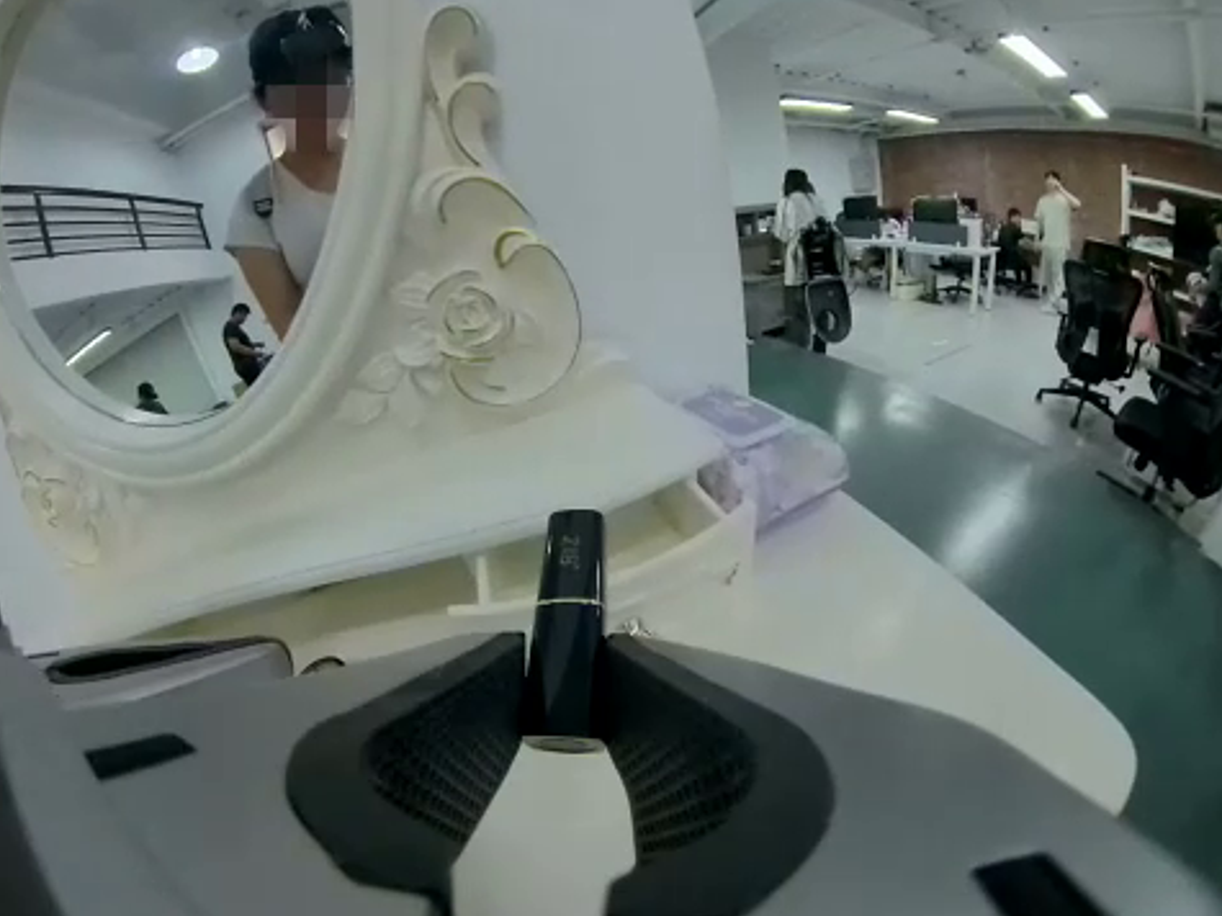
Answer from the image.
Q: Width across the tube, please. Give it in centimetres. Tell me briefly.
A: Around 2.2 cm, I'd say.
